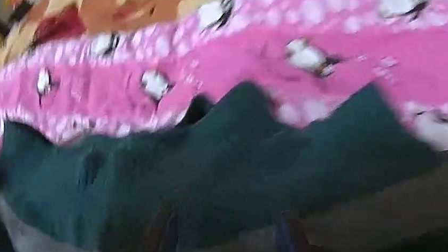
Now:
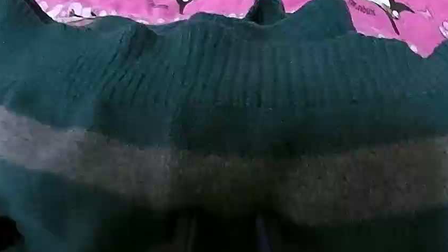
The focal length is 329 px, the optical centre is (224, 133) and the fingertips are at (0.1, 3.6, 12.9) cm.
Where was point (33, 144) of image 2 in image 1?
[42, 249]
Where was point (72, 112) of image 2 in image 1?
[62, 226]
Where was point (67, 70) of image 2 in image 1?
[56, 192]
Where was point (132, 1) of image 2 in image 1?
[118, 105]
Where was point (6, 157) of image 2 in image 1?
out of view
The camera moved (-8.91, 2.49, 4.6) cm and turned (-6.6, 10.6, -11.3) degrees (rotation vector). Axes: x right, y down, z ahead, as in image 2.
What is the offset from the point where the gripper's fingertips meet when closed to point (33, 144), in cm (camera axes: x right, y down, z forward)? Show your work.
Match in image 1: (42, 249)
Lens distortion: too large to triangulate
Depth ≈ 13.9 cm
Right of the camera ≈ -9.1 cm
Down from the camera ≈ 0.5 cm
From the fingertips = (right, down, depth) - fingertips = (-9.1, 0.5, 13.9) - (0.1, 3.6, 12.9) = (-9.2, -3.1, 1.0) cm
Between the fingers? no
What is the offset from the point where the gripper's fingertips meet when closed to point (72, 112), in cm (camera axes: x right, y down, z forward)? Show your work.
Match in image 1: (62, 226)
Lens distortion: too large to triangulate
Depth ≈ 13.8 cm
Right of the camera ≈ -6.9 cm
Down from the camera ≈ -1.0 cm
From the fingertips = (right, down, depth) - fingertips = (-6.9, -1.0, 13.8) - (0.1, 3.6, 12.9) = (-7.0, -4.6, 0.9) cm
Between the fingers? no
